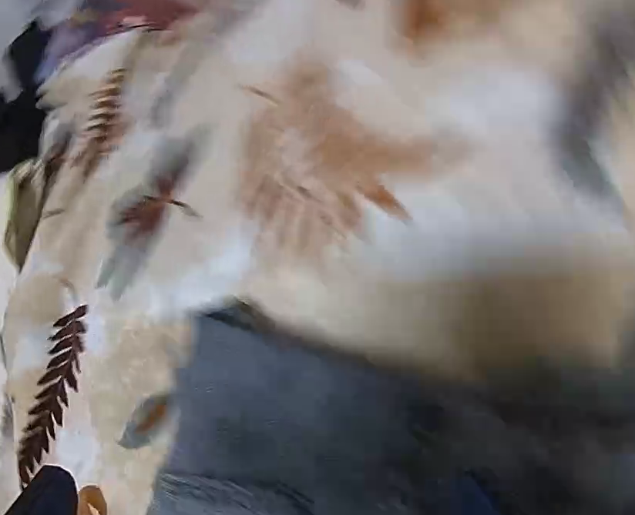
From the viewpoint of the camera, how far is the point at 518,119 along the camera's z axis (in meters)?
0.20

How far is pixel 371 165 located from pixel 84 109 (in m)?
0.50

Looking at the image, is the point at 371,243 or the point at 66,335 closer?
the point at 371,243

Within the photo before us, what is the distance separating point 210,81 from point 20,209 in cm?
36.3

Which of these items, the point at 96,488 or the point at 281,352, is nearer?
the point at 281,352

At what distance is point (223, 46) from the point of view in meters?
0.40

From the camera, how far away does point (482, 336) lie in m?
0.18

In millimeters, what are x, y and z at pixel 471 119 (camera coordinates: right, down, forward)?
(74, -67, 213)

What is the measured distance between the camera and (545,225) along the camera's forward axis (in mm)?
174

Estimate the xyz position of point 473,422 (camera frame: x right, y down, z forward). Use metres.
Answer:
(0.058, 0.057, 0.158)

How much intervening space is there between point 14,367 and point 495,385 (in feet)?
1.38

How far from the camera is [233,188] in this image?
0.31 metres

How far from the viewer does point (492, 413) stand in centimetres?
15.8

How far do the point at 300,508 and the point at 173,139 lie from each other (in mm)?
329

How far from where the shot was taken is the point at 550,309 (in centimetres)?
16.3

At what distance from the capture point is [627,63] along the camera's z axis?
0.17m

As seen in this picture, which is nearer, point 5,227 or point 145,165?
point 145,165

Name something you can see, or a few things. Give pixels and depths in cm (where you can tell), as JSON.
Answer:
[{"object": "pants", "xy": [377, 483]}, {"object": "leaf-print sheet", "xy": [330, 159], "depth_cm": 26.1}]
